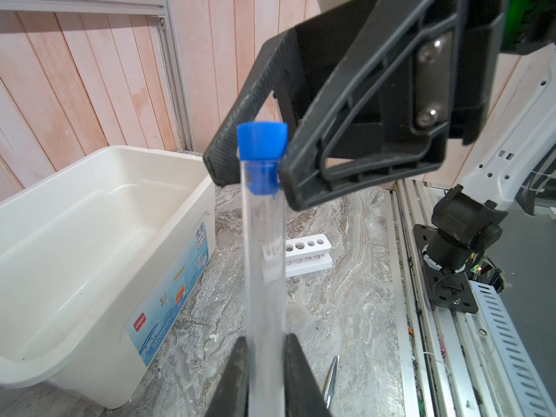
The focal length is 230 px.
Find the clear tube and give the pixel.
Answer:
[264, 253]

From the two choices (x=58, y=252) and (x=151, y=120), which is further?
(x=151, y=120)

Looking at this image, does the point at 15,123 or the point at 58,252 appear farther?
the point at 15,123

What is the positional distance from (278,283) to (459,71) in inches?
4.24

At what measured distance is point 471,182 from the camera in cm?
38.0

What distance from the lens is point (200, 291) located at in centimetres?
39.7

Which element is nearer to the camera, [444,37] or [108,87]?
[444,37]

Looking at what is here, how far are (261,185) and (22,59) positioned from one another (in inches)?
24.18

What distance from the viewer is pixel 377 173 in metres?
0.103

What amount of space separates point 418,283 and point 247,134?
0.477 m

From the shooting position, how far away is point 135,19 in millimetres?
602

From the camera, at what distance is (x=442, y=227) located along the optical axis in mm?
406

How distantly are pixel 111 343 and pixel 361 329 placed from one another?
13.11 inches

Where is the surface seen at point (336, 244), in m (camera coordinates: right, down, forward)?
(0.124, 0.073, 0.505)

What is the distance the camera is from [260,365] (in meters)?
0.082

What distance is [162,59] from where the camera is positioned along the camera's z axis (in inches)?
27.94

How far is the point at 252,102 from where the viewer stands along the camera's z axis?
10.7cm

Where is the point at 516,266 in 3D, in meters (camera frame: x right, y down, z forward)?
(0.460, 0.105, 0.475)
